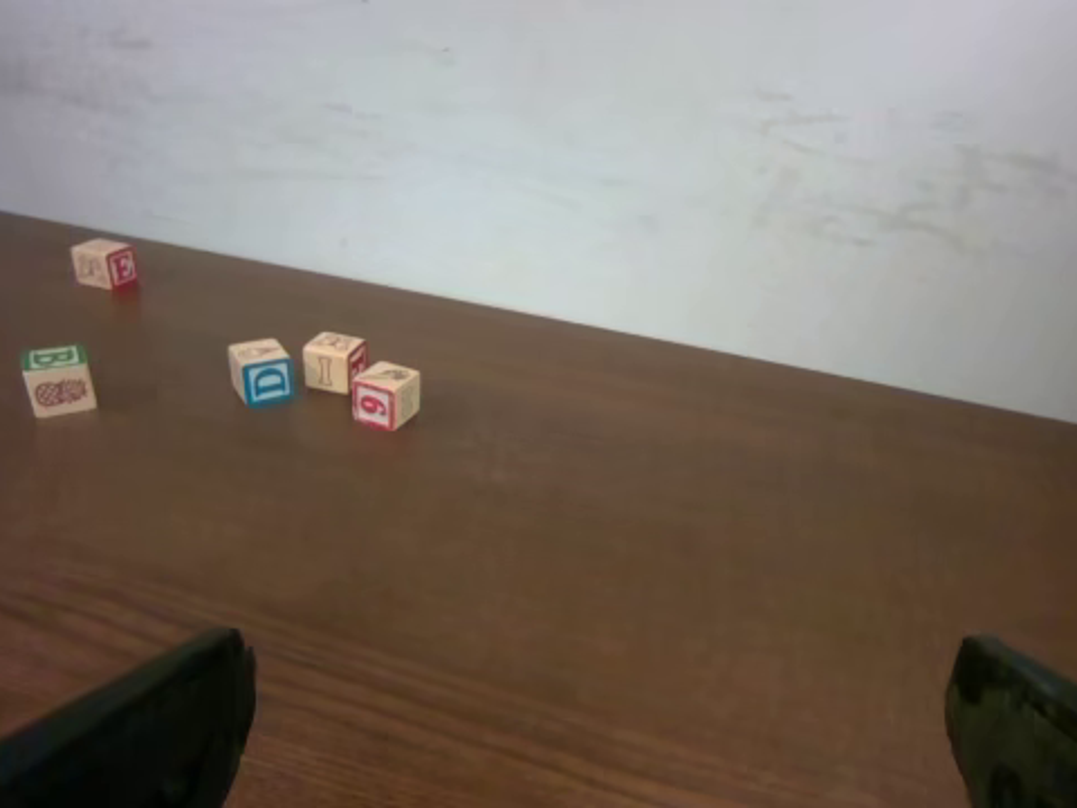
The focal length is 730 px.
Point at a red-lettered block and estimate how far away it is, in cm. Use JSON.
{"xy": [387, 384], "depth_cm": 44.6}
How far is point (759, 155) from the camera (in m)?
0.557
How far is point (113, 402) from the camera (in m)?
0.443
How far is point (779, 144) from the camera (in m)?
0.550
